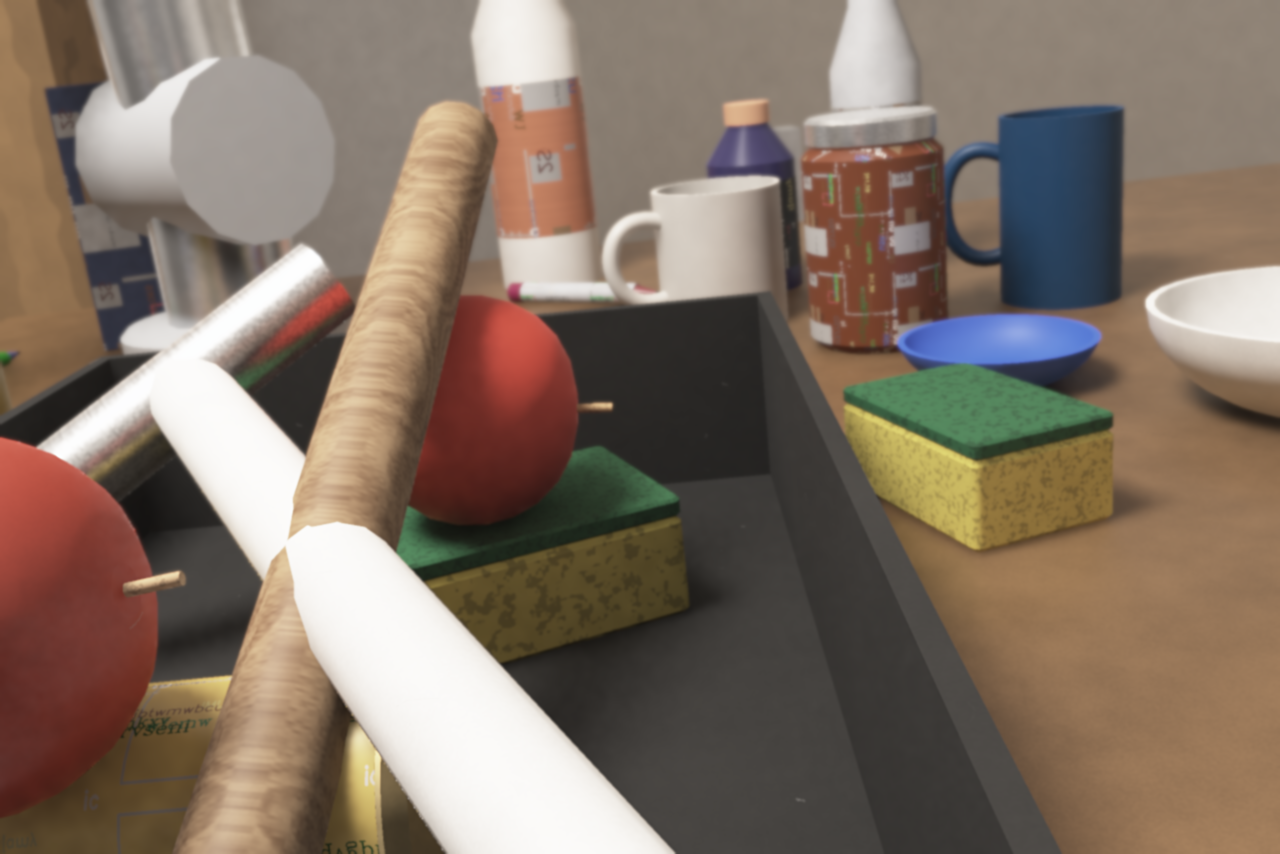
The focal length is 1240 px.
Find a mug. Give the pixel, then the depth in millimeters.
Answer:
[708,241], 717 millimeters

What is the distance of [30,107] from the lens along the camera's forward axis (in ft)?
4.80

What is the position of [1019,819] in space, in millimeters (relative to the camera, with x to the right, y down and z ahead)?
(47, 48, 154)

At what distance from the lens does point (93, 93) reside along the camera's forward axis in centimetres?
74.0

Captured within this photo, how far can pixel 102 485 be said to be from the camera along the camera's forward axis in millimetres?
359

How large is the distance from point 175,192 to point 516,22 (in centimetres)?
29.8

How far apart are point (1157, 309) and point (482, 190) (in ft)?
1.07

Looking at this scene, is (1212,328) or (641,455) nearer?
(641,455)

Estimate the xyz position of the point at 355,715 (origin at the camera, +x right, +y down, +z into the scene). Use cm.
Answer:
(-4.9, 5.0, 21.5)

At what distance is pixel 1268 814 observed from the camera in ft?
0.88

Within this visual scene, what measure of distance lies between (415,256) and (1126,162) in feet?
9.09

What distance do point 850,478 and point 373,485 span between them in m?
0.10

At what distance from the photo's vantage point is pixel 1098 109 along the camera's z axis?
0.72m

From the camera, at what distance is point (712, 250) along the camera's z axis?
718mm

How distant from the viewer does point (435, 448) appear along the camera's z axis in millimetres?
330

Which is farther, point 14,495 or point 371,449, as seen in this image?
point 371,449

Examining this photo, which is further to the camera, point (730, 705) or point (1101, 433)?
point (1101, 433)

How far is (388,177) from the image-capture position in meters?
3.97

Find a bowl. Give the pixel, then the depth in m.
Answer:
(1004,345), 0.618 m
